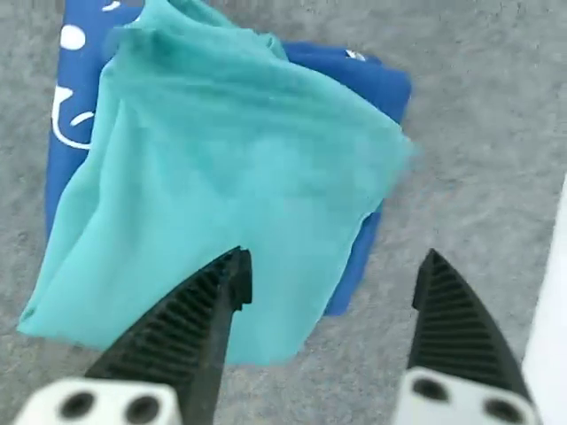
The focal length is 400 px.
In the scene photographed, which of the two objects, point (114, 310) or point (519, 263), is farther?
point (519, 263)

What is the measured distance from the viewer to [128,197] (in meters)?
0.19

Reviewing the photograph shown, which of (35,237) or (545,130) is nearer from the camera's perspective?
(35,237)

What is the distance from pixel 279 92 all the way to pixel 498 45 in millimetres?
197

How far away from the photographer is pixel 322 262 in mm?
224

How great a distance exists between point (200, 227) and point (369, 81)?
0.13m

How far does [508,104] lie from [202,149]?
0.808 ft

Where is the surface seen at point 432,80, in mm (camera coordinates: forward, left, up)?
(277, -105, 87)

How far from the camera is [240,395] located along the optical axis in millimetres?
261

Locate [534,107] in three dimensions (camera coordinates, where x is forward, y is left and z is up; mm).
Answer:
(318, -201, 79)

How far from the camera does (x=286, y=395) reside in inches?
10.77

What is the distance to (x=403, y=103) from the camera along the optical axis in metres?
0.24

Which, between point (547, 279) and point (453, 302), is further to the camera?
point (547, 279)

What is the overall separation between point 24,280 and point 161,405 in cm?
17.4

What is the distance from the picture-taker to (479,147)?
309mm

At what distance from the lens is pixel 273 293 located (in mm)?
218

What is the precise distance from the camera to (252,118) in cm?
19.6

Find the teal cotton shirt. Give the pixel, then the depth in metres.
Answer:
(231, 195), 0.202 metres
